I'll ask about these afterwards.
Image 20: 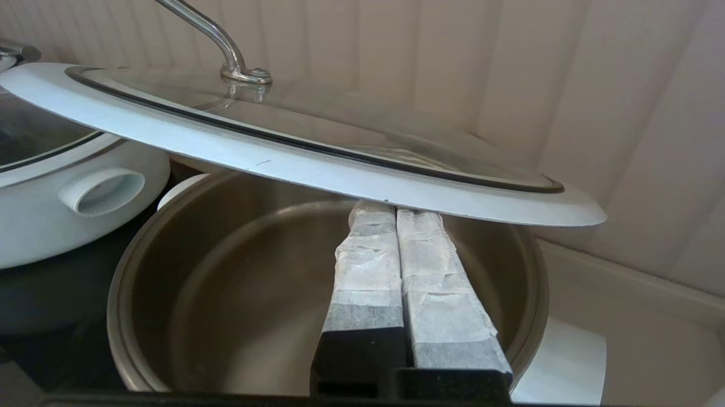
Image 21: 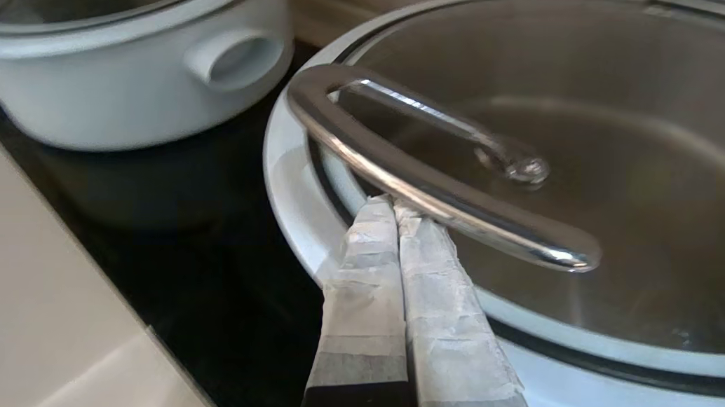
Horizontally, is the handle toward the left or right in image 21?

left

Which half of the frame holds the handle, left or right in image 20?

left

